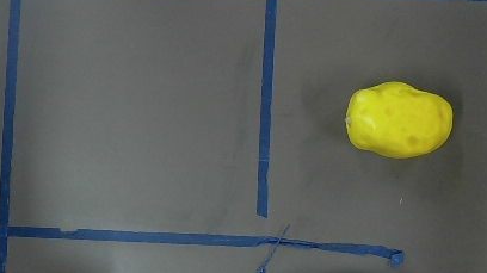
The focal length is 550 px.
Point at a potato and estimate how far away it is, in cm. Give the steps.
Pixel: (399, 119)
Endpoints: (348, 106), (450, 136)
Size in pixels = sqrt((450 - 348)**2 + (136 - 106)**2) = 106 px
True size ~ 9.0 cm
Depth = focal length * true size / size in pixels = 550 * 9.0 / 106 = 46.7 cm
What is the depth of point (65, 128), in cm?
52.5
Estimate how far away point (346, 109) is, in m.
0.518
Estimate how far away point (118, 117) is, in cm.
52.4
